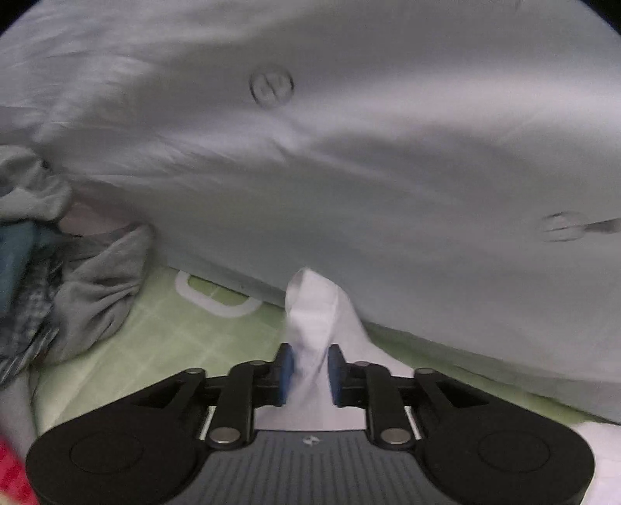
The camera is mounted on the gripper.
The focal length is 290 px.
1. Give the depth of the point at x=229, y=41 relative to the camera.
Approximately 0.107 m.
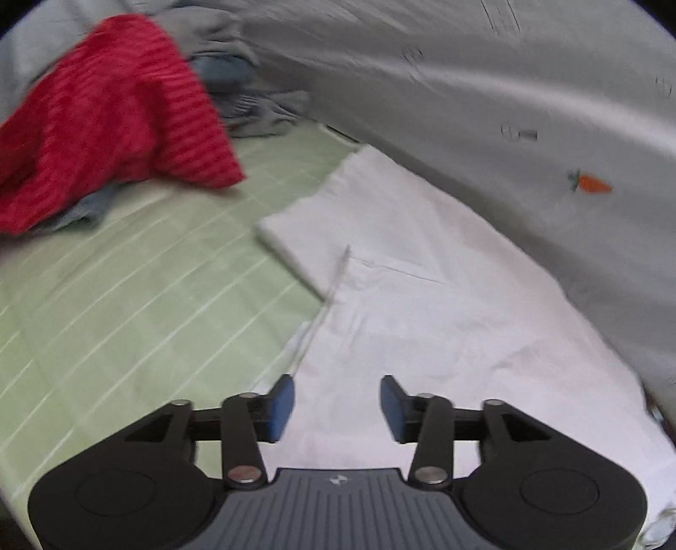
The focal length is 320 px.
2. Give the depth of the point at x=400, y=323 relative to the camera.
Approximately 0.301 m.
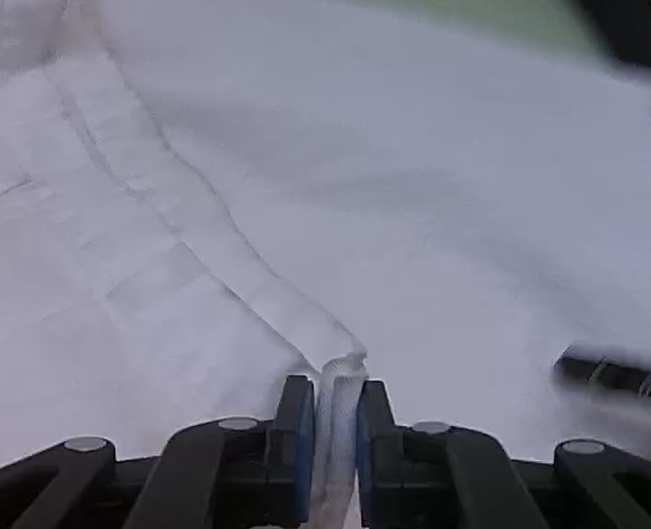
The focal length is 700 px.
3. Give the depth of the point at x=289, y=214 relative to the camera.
Approximately 0.306 m.
